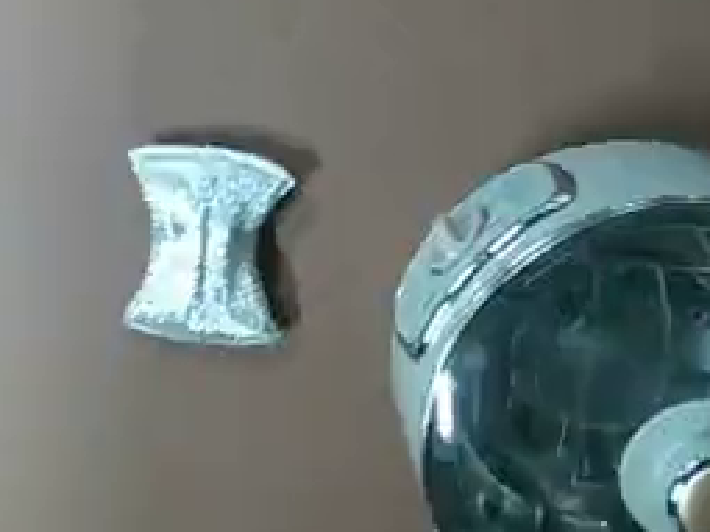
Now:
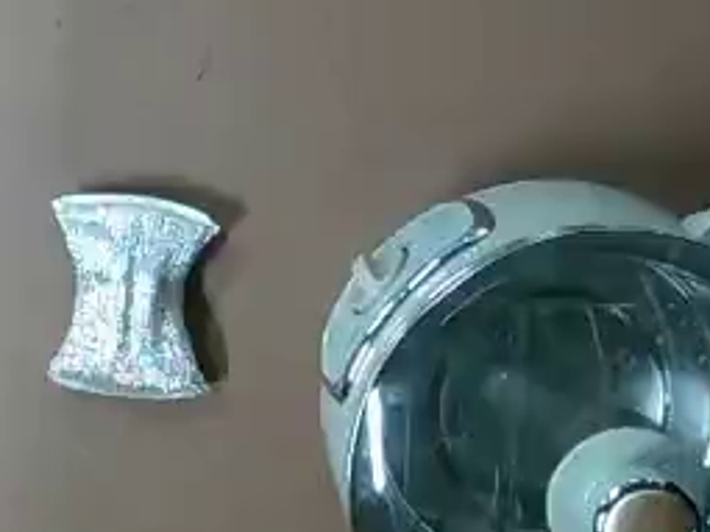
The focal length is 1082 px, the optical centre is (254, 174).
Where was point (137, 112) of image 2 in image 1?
[214, 64]
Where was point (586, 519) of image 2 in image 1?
[661, 489]
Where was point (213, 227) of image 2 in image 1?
[287, 180]
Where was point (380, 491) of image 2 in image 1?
[453, 452]
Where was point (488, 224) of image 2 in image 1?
[570, 190]
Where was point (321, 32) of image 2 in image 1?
out of view
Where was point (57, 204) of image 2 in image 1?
[132, 156]
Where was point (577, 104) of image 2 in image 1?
[662, 62]
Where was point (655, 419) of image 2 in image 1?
out of view
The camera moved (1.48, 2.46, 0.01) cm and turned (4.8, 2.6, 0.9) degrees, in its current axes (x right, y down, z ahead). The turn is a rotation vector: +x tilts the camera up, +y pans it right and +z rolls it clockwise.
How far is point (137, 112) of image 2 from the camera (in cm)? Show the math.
Same point in image 1: (214, 64)
Lens distortion: small
Corrected for the turn = (214, 64) rotated by (-4.8, -2.6, -0.9) degrees = (164, 156)
Parallax in y = 156 - 112 = 44 px
Pixels from centre = 156 - 174 = -18 px
Depth = (focal length · move down - pixels from centre · move ahead) / parallax = (1082 · 2.46 - (-18) · 0.01) / 44 = (2661.72 - (-0.18)) / 44 = 2661.9 / 44 = 60.5 cm
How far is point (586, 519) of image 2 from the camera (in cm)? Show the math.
Same point in image 1: (661, 489)
Lens distortion: small
Corrected for the turn = (661, 489) rotated by (-4.8, -2.6, -0.9) degrees = (622, 578)
Parallax in y = 578 - 519 = 59 px
Pixels from centre = 578 - 174 = 404 px
Depth = (focal length · move down - pixels from centre · move ahead) / parallax = (1082 · 2.46 - 404 · 0.01) / 59 = (2661.72 - 4.04) / 59 = 2657.68 / 59 = 45.0 cm
